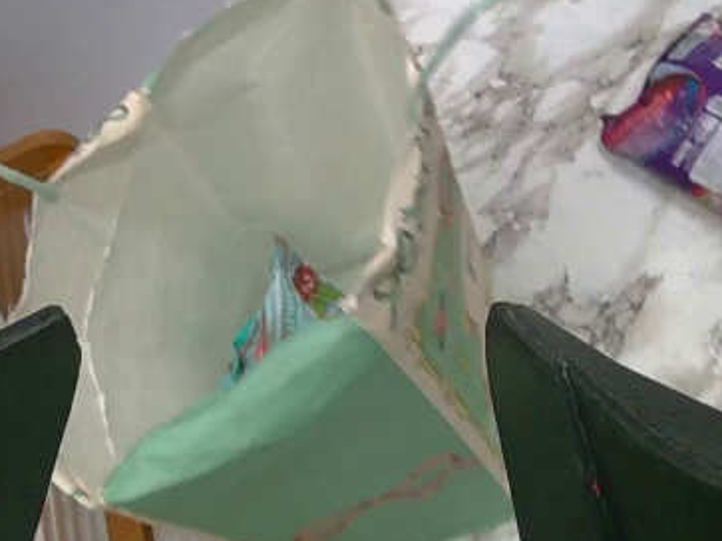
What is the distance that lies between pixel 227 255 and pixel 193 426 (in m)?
0.196

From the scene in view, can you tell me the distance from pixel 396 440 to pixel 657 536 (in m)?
0.219

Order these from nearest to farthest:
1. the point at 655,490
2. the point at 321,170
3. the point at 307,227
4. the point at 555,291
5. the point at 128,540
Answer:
the point at 655,490, the point at 128,540, the point at 321,170, the point at 307,227, the point at 555,291

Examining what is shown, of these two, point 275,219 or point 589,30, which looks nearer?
point 275,219

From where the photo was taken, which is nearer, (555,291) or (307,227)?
(307,227)

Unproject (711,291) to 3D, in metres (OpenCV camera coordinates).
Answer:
(0.212, 0.012, 0.486)

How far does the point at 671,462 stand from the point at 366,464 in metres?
0.235

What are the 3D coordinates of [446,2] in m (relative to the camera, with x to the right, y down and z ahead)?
(0.068, -0.215, 0.620)

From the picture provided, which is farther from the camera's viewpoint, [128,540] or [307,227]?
[307,227]

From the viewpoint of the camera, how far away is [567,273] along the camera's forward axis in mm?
513

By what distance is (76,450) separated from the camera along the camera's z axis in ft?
0.867

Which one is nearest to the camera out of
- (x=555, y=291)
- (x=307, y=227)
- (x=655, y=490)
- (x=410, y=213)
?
(x=655, y=490)

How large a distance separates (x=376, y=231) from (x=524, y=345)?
0.363 metres

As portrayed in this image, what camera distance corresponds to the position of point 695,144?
0.483 meters

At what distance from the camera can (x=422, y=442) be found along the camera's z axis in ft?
1.015

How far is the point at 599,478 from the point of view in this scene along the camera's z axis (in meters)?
0.096

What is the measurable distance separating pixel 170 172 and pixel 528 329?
0.276 meters

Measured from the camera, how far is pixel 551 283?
51.2 centimetres

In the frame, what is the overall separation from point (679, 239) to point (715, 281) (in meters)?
0.034

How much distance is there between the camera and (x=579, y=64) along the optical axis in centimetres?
56.8

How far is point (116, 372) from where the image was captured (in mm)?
317

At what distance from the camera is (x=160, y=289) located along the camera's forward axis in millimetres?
368

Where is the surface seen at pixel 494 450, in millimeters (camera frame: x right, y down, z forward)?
(58, 78, 350)
